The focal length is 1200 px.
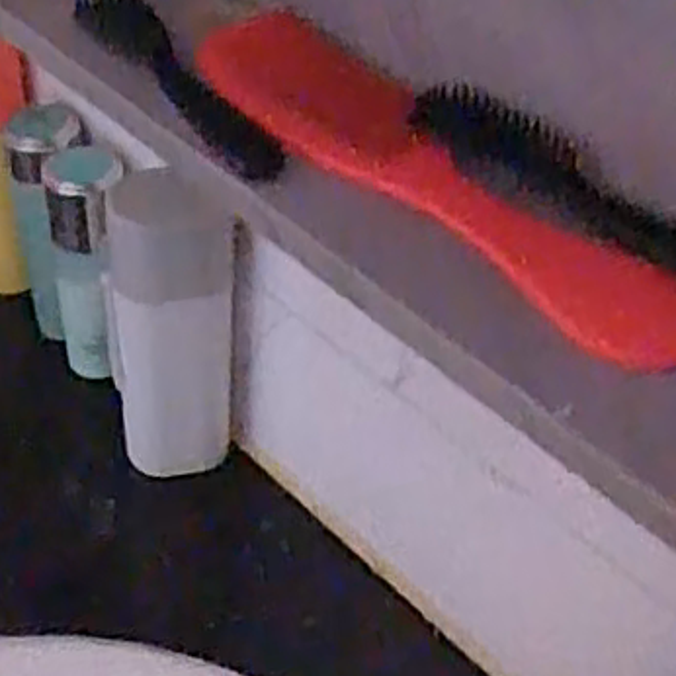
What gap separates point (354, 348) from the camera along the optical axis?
662 mm

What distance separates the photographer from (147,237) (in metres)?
0.589

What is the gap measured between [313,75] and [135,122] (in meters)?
0.070

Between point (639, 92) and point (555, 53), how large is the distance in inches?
1.40

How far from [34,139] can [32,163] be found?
3.7cm

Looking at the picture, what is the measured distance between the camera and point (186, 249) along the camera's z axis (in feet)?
1.951

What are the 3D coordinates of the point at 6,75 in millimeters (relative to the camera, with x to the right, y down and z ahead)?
(-196, -156, 685)

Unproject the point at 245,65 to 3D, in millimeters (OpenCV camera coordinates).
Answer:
(-36, -106, 459)

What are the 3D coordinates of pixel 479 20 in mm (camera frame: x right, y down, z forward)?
(48, -108, 410)

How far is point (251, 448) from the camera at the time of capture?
71.8cm

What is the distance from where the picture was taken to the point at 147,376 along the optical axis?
0.796 m

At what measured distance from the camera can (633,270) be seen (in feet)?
1.213

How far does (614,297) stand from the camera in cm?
36.4

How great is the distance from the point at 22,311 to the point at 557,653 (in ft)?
1.404

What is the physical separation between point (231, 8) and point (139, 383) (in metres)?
0.381

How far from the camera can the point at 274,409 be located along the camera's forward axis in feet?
2.301

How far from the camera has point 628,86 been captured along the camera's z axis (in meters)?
0.367
